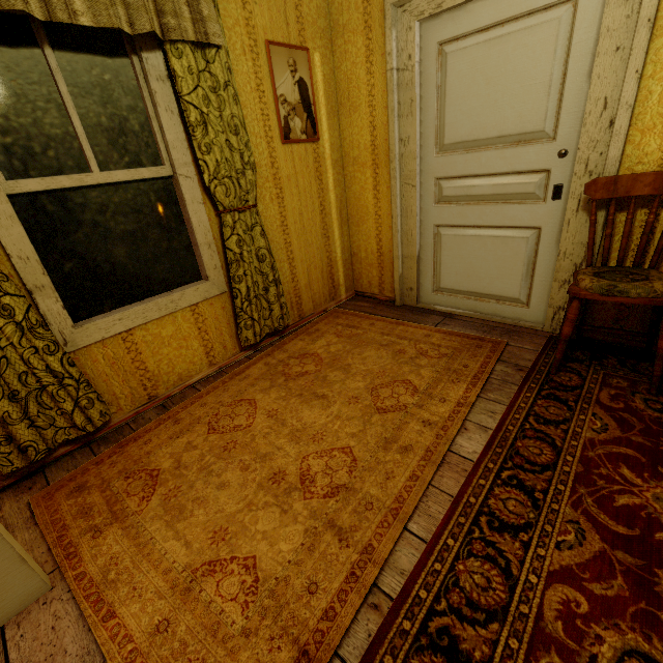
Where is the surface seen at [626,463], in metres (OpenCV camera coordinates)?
(1.32, 0.59, 1.49)

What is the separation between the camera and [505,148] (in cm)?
231

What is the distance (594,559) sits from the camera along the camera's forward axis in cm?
117

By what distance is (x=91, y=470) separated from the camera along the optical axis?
183 cm

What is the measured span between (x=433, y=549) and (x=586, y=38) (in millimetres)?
2743

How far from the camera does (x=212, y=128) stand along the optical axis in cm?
207

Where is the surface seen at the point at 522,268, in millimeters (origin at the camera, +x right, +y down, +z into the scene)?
(1472, -483, 2553)

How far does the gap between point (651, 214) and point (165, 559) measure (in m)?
2.93

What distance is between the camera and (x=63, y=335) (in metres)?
1.82

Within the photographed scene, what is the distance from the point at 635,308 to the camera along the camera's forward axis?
2.16 metres

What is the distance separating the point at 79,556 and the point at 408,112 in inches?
132

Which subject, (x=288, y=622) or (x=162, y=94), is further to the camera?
(x=162, y=94)

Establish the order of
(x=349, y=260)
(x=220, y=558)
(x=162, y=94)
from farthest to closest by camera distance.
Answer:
(x=349, y=260) > (x=162, y=94) > (x=220, y=558)

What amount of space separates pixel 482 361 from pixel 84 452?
2.61m

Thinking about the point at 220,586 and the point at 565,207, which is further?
the point at 565,207

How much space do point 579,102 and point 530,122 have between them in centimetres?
26

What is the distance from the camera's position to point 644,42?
1663 mm

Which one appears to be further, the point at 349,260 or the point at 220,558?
the point at 349,260

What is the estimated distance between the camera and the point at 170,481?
5.57 ft

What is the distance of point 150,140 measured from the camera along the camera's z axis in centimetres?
203

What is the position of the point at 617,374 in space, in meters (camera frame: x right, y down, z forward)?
(1.75, 0.26, 2.02)

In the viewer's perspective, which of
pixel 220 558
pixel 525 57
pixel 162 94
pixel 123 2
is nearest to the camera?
pixel 220 558

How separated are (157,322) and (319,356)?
1.17m
